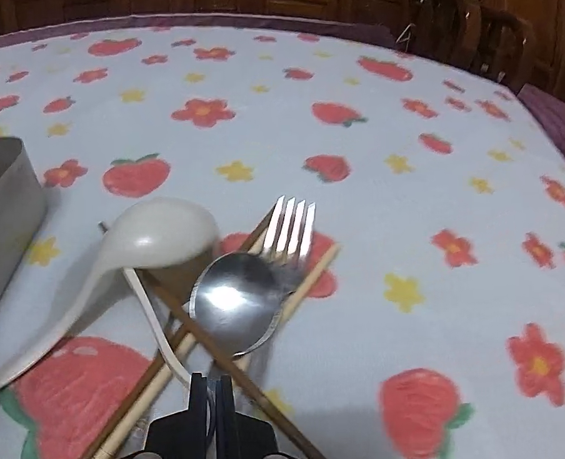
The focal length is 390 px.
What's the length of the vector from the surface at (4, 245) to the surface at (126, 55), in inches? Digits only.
14.6

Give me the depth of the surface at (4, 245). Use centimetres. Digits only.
17.9

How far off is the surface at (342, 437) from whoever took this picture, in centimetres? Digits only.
15.4

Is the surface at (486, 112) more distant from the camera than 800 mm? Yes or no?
no

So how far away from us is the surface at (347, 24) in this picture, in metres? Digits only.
1.044

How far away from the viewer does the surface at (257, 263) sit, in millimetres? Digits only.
185

